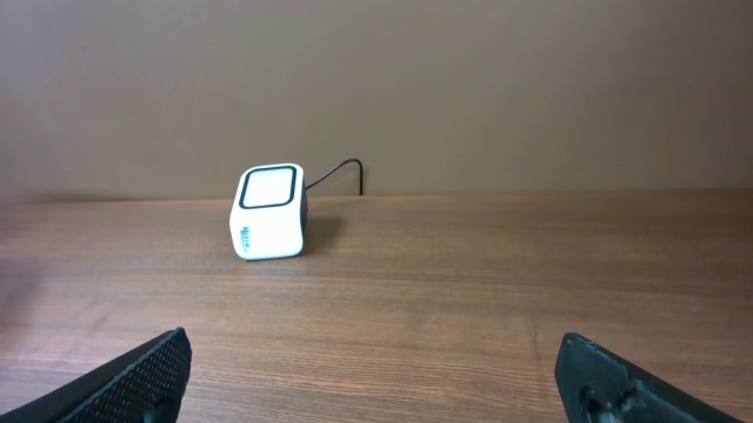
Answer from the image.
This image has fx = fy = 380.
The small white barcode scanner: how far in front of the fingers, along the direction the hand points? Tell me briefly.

Approx. 35.9 centimeters.

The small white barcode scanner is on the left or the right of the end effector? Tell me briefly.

Easy: left.

